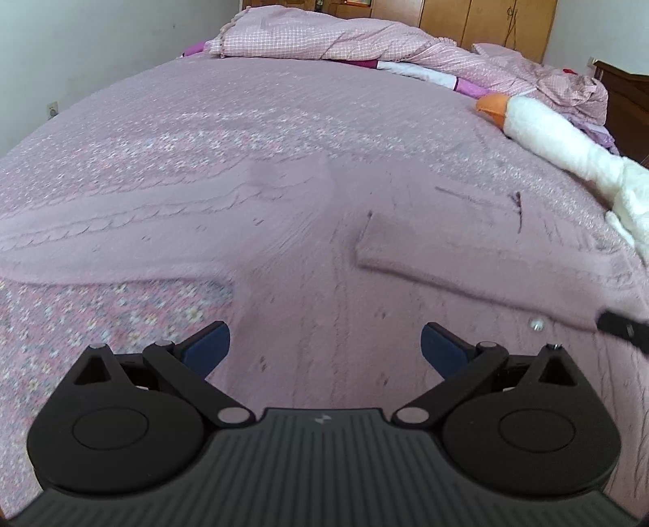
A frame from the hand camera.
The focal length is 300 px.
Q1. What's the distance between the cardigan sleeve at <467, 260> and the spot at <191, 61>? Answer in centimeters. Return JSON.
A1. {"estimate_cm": 97.1}

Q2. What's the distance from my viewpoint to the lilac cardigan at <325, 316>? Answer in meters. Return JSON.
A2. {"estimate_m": 0.198}

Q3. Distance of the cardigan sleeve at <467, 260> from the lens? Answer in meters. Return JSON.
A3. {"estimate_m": 0.254}

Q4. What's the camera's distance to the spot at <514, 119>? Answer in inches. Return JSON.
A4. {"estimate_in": 20.9}

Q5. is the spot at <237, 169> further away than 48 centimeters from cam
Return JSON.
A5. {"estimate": false}

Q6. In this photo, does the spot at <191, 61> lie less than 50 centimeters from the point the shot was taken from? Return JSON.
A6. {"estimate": false}

